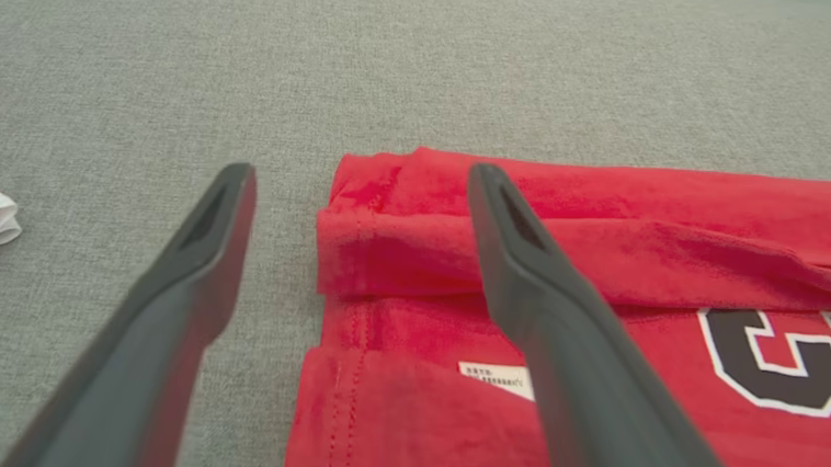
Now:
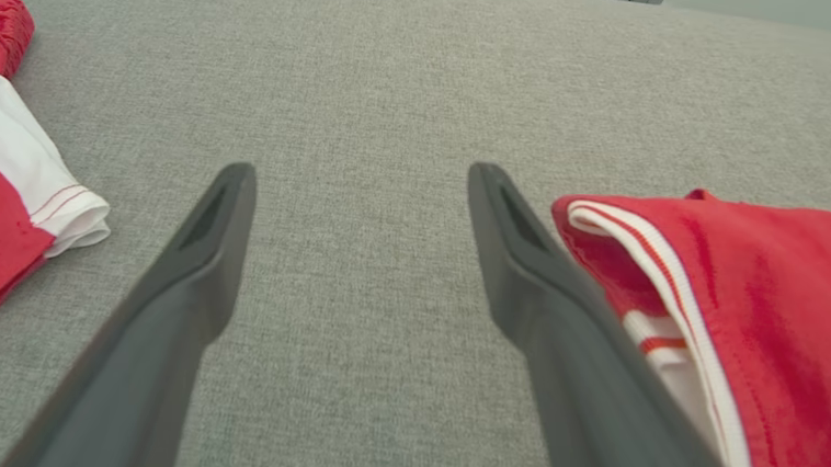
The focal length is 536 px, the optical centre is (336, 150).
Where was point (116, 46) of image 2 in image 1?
[29, 44]
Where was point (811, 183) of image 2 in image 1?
[693, 141]
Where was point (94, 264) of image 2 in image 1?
[7, 262]
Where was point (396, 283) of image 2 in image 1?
[302, 259]
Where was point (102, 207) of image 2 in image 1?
[9, 206]
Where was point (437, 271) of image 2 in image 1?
hidden
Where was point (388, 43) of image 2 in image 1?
[303, 28]
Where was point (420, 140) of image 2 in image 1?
[330, 122]
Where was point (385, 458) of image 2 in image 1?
[288, 421]
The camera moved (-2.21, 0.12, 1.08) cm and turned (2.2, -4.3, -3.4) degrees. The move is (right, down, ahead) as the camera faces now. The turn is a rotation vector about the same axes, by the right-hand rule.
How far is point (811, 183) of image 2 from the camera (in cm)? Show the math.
Same point in image 1: (693, 141)
Lens distortion: too large to triangulate
Depth by eye ≈ 24.2 cm
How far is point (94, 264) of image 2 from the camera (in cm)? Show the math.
Same point in image 1: (7, 262)
Lens distortion: small
With the camera's turn undone = (7, 262) rotated by (-2.2, 4.3, 3.4) degrees = (51, 261)
Shift in x = 51 - 94 = -43 px
Pixels from centre = 51 - 336 = -285 px
Depth = (focal length × move right - pixels from centre × move ahead) / shift = (536 × (-2.21) - (-285) × 1.08) / (-43) = (-1184.56 - (-307.8)) / (-43) = -876.76 / (-43) = 20.4 cm
